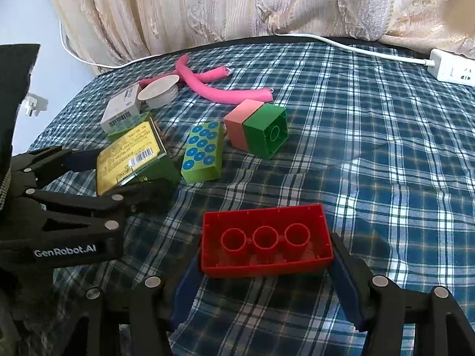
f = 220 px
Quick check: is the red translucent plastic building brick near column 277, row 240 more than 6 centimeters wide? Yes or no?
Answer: no
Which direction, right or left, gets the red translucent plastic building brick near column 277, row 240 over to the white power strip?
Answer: right
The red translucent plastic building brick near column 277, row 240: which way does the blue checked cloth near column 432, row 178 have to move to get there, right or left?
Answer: left
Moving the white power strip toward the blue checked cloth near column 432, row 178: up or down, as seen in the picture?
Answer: down
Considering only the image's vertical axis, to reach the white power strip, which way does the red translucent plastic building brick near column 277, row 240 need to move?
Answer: up
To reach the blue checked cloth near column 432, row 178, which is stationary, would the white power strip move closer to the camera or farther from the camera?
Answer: closer
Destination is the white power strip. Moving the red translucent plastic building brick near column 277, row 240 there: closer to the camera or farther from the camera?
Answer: farther
